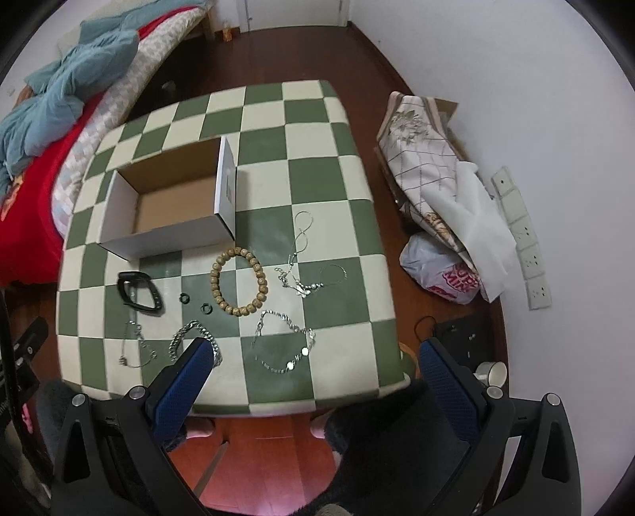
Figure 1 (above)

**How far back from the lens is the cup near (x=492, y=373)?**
57.0 cm

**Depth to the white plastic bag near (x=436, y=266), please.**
63.9 cm

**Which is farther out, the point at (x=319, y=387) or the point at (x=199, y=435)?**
the point at (x=199, y=435)

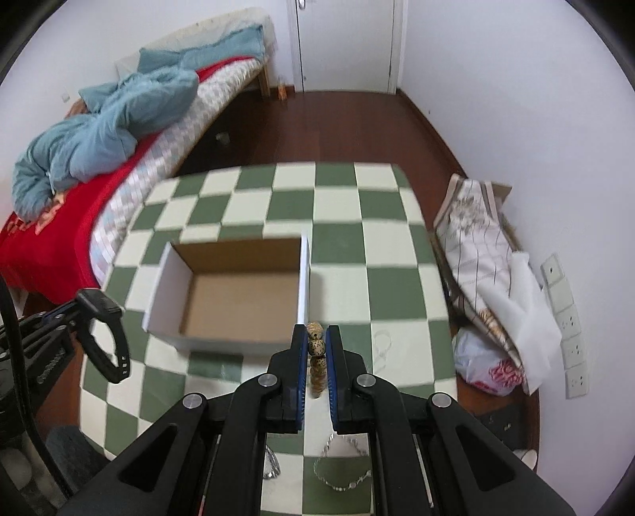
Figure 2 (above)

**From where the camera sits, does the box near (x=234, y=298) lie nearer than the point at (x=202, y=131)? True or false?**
true

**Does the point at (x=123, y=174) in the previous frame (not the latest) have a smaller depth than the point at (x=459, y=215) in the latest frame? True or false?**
true

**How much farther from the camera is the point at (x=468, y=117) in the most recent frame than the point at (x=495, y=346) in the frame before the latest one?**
18.9 cm

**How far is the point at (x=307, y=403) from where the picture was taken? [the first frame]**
25.0 cm

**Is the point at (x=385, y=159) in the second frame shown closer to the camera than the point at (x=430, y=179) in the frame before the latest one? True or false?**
false

